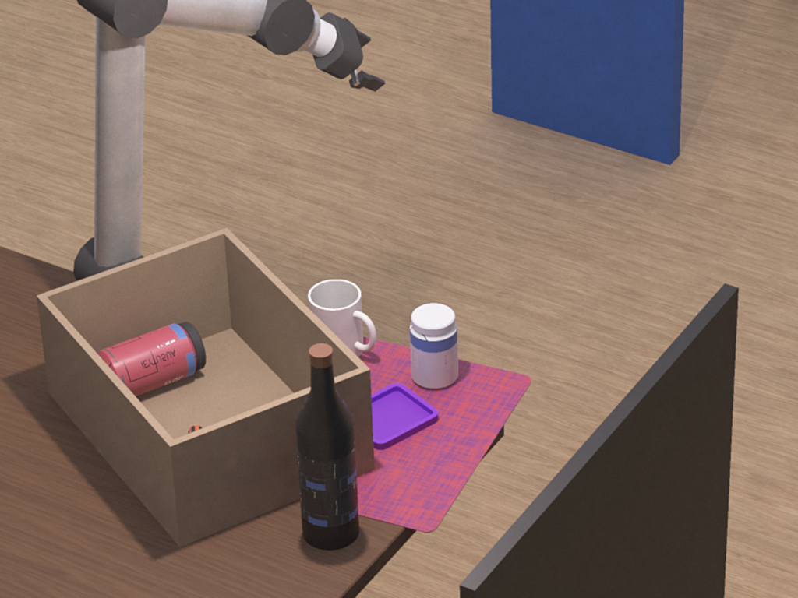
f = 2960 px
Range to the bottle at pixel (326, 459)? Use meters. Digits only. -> 3.81
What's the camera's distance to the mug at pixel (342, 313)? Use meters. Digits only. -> 4.18
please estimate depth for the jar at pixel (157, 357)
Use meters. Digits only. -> 4.14
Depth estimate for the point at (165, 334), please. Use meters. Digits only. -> 4.16
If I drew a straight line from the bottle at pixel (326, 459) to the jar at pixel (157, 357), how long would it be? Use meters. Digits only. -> 0.43
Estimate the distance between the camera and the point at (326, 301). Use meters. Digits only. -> 4.25
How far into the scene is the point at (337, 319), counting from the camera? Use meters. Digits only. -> 4.18
